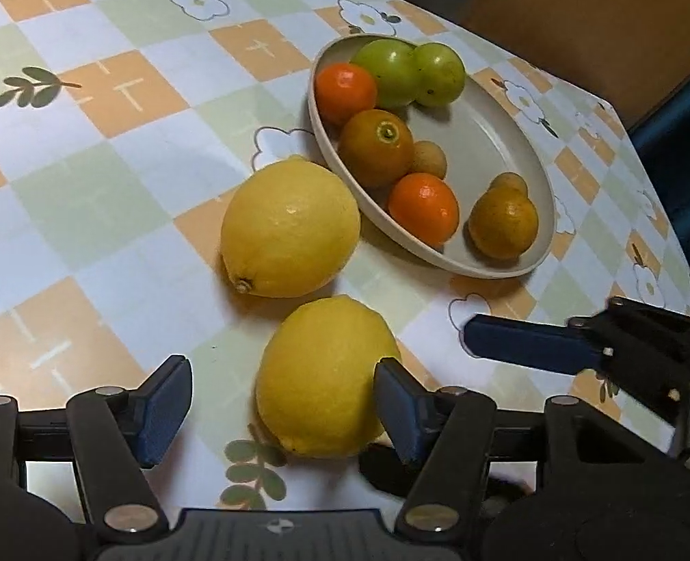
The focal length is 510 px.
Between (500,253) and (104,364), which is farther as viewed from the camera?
(500,253)

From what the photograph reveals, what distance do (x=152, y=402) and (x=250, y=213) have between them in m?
0.099

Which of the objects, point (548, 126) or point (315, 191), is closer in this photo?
point (315, 191)

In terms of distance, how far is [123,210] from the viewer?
0.216 meters

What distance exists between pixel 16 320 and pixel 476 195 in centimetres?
28.8

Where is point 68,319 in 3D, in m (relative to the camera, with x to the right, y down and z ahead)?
(-0.110, 0.017, 0.183)

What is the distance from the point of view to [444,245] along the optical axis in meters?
0.304

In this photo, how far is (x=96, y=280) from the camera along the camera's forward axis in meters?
0.196

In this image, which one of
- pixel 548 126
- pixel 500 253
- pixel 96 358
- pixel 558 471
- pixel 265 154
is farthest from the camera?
pixel 548 126

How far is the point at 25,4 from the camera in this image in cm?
23.5

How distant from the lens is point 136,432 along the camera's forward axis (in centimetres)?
10.3

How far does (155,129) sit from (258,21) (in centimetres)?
14.1

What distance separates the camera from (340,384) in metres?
0.173

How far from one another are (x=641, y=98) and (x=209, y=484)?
30.04 inches

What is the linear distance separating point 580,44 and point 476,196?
46.8cm

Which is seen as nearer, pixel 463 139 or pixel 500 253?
pixel 500 253

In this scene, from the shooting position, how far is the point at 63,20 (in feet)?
0.802

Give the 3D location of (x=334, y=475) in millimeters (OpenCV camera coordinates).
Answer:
(-3, 85, 211)

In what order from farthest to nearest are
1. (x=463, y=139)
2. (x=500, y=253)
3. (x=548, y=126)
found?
1. (x=548, y=126)
2. (x=463, y=139)
3. (x=500, y=253)

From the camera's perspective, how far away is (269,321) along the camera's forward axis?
0.753 ft

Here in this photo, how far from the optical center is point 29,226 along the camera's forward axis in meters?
0.189

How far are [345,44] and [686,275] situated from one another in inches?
18.57

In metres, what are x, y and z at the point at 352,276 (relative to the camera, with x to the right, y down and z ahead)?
(0.004, -0.002, 0.265)
